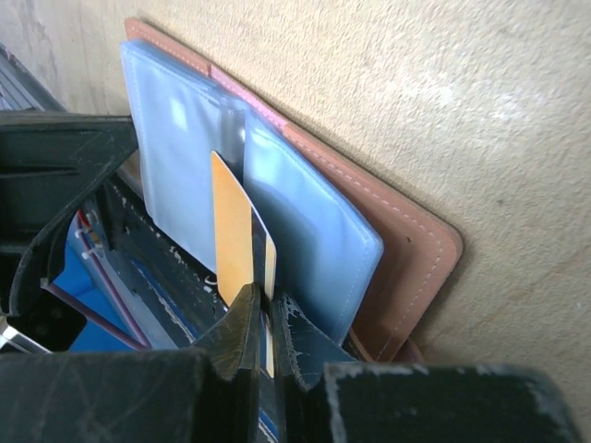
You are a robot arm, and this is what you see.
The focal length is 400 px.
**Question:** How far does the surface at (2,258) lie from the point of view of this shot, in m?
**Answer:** Approx. 0.196 metres.

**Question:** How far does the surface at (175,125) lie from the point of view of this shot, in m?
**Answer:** Approx. 0.148 metres.

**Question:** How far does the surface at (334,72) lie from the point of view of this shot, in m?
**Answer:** Approx. 0.102 metres.

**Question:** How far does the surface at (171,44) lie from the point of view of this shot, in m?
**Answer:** Approx. 0.151 metres.

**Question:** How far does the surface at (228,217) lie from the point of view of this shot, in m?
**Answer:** Approx. 0.143 metres.

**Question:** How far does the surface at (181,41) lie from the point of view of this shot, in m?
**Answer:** Approx. 0.149 metres.

